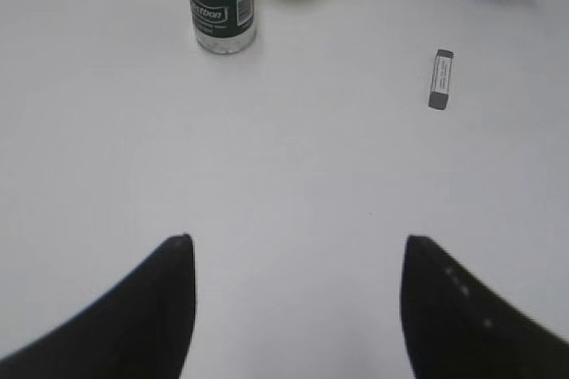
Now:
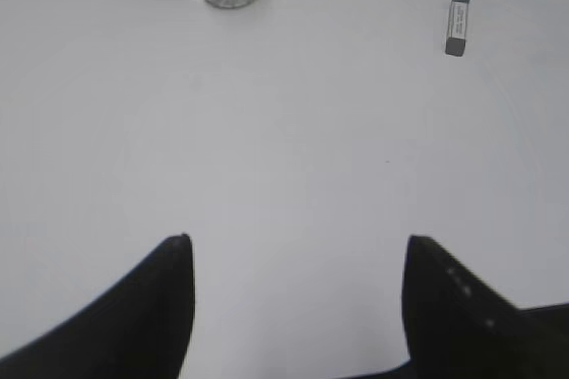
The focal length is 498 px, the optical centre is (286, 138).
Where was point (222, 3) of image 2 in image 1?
[216, 49]
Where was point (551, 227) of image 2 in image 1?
[522, 283]
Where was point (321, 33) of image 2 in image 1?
[311, 82]
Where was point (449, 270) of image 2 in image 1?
on the gripper
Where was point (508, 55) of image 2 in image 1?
[488, 110]
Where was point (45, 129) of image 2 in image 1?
[41, 172]
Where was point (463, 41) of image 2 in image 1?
[446, 95]
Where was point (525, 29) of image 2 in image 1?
[505, 85]
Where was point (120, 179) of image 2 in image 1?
[113, 225]
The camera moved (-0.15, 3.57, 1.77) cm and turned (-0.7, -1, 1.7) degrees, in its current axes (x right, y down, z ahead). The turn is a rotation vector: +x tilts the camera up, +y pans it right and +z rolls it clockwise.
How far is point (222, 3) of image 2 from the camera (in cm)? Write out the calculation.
Match in image 1: (216, 49)
Lens distortion: small
Corrected for the turn = (216, 49) rotated by (0.7, 1, -1.7) degrees = (222, 45)
Disparity in y = 45 − 3 = 42 px
Pixels from centre = 45 − 138 = -93 px
Depth = (focal length × move down − pixels from centre × move ahead) ÷ disparity = (498 × 3.57 − (-93) × 1.77) ÷ 42 = (1777.86 − (-164.61)) ÷ 42 = 1942.47 ÷ 42 = 46.2 cm
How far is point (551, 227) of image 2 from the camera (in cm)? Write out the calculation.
Match in image 1: (522, 283)
Lens distortion: small
Corrected for the turn = (522, 283) rotated by (0.7, 1, -1.7) degrees = (536, 270)
Disparity in y = 270 − 227 = 43 px
Pixels from centre = 270 − 138 = 132 px
Depth = (focal length × move down − pixels from centre × move ahead) ÷ disparity = (498 × 3.57 − 132 × 1.77) ÷ 43 = (1777.86 − 233.64) ÷ 43 = 1544.22 ÷ 43 = 35.9 cm
